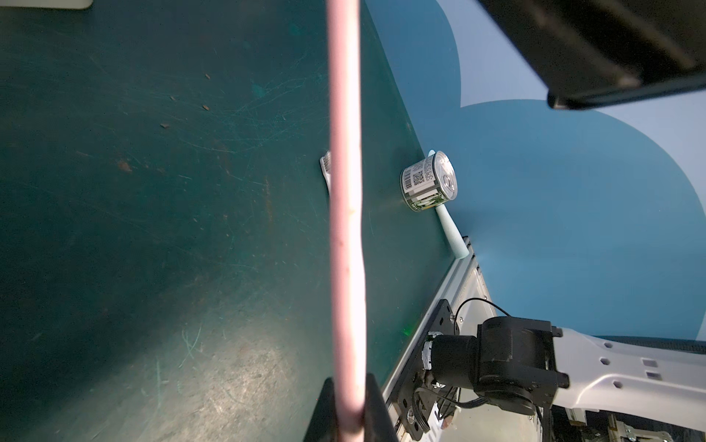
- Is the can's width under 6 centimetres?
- nope
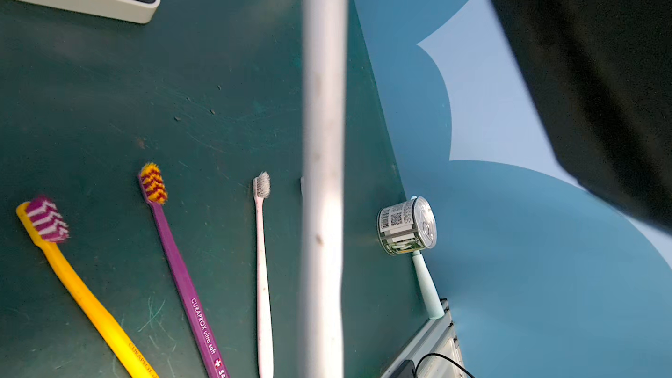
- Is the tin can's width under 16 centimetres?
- yep
